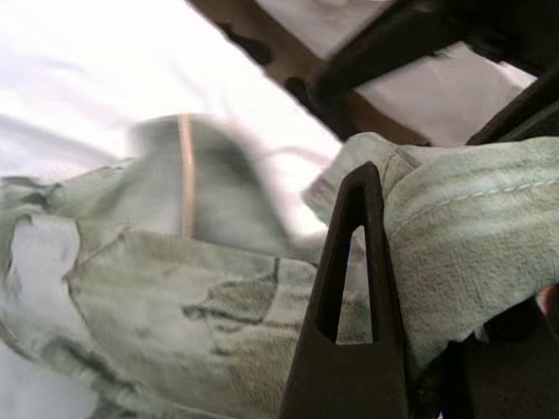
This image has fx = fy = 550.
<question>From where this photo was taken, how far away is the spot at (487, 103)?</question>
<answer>1.002 metres.</answer>
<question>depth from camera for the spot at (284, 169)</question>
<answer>0.589 metres.</answer>
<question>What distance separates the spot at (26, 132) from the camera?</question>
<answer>0.496 metres.</answer>
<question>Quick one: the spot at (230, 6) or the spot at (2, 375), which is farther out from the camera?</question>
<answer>The spot at (230, 6).</answer>
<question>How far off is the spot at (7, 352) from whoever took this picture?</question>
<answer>0.413 metres.</answer>
